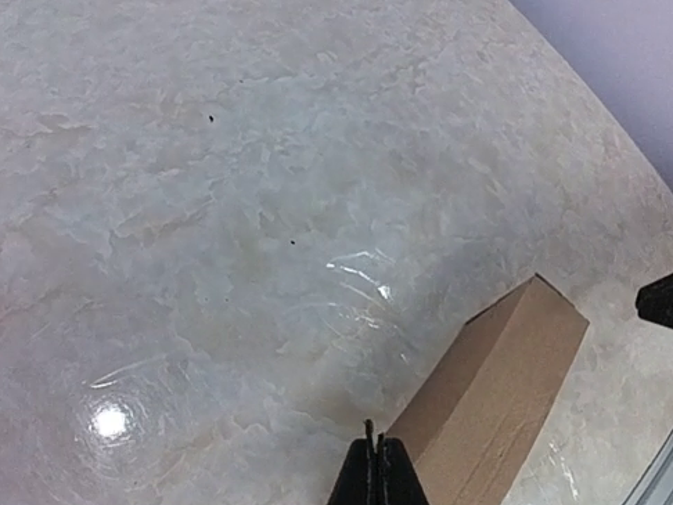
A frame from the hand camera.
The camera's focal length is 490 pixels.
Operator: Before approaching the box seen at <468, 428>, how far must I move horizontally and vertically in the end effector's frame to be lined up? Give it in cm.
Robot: Right by 4.9 centimetres, down by 11.0 centimetres.
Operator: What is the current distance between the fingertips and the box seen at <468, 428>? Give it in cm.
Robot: 15.3 centimetres.
